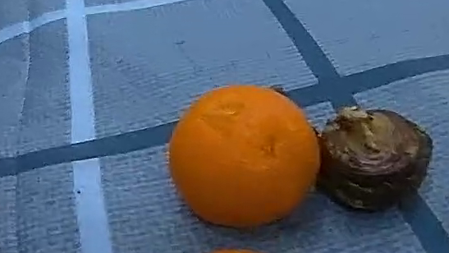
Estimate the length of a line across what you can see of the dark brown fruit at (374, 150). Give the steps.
Real span ≈ 3.5 cm
Endpoints: (370, 212), (378, 109)
Apparent span = sqrt((378 - 370)^2 + (212 - 109)^2) = 103 px
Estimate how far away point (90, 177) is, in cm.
18.0
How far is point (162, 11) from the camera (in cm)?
25.7
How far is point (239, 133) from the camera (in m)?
0.147
